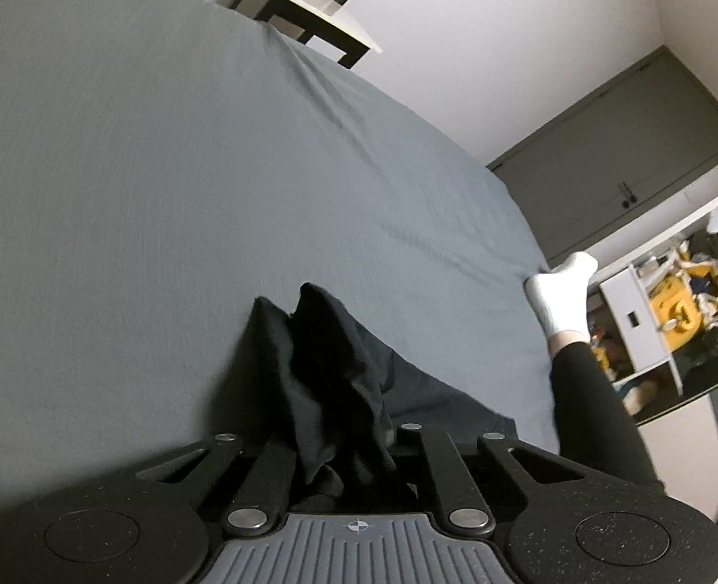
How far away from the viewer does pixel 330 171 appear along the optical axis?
0.244 m

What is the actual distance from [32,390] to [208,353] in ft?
0.213

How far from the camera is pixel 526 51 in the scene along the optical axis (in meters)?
1.635

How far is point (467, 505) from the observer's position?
0.198 feet

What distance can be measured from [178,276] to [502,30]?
2061 mm

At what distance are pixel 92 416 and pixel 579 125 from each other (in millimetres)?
2892

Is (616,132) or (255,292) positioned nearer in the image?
(255,292)

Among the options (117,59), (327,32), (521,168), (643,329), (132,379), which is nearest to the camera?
(132,379)

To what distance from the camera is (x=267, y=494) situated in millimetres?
65

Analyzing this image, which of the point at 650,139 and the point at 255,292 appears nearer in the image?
the point at 255,292

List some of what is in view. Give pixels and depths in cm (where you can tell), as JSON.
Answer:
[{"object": "grey bed sheet", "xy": [157, 196], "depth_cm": 13.9}, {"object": "black garment", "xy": [322, 351], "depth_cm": 11.5}, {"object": "yellow bag", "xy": [687, 293]}, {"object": "grey cabinet", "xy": [636, 145], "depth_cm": 190.4}, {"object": "small table", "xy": [317, 25], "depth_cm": 82.1}, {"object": "white sock", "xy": [559, 293], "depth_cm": 46.5}]

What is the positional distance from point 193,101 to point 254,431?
0.584ft

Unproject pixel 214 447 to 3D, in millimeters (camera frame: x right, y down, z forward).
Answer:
(-36, 38, 83)

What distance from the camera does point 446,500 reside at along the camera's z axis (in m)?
0.062

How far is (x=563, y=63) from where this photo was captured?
1751 mm

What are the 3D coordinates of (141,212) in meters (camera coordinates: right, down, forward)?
(-0.086, -0.033, 0.130)

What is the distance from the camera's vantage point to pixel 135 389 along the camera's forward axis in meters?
0.101

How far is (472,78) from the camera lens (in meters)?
1.767
